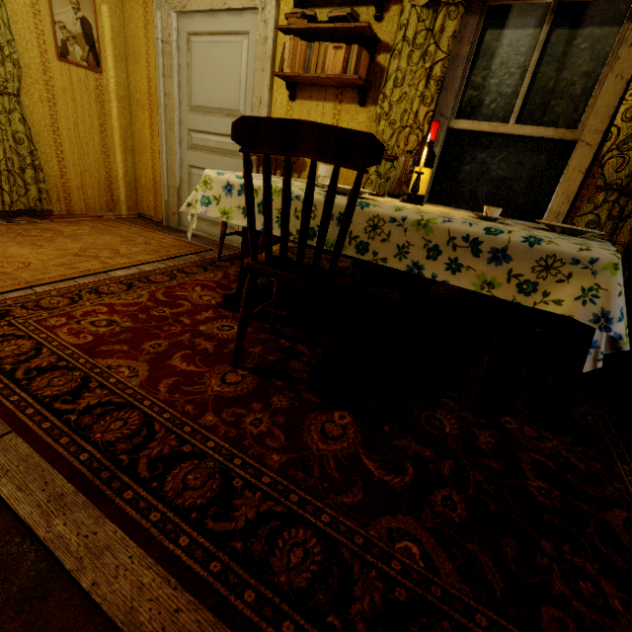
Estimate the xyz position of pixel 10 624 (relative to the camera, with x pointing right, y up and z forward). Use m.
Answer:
(-0.67, -0.67, 0.69)

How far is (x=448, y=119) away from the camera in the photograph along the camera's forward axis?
237 centimetres

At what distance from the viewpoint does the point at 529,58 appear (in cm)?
210

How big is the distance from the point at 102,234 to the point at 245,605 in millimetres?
3606

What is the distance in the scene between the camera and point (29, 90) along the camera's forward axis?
3.02 m

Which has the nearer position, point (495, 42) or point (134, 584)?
point (134, 584)

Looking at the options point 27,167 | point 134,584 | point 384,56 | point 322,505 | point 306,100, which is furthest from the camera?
point 27,167

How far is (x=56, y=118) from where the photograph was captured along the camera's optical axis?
3.27 meters

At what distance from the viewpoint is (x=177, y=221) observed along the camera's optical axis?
404 centimetres

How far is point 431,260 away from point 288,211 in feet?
2.09

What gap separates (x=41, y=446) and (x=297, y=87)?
10.3ft

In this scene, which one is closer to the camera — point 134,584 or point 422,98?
point 134,584

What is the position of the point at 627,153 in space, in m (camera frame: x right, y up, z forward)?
(1.83, 0.95, 1.86)

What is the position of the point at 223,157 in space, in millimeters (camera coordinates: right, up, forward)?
(-1014, 1741, 3471)

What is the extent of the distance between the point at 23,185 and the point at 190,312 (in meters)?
2.67

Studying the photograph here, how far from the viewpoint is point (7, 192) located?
3.03 meters

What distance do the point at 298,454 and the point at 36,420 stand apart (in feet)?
3.12

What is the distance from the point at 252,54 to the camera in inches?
117

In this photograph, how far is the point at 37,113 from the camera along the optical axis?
3.12 metres

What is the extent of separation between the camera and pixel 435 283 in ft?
9.05

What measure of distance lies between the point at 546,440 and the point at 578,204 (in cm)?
167

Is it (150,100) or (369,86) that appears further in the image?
(150,100)

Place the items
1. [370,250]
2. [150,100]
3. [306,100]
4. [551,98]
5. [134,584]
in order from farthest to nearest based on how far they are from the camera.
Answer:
1. [150,100]
2. [306,100]
3. [551,98]
4. [370,250]
5. [134,584]
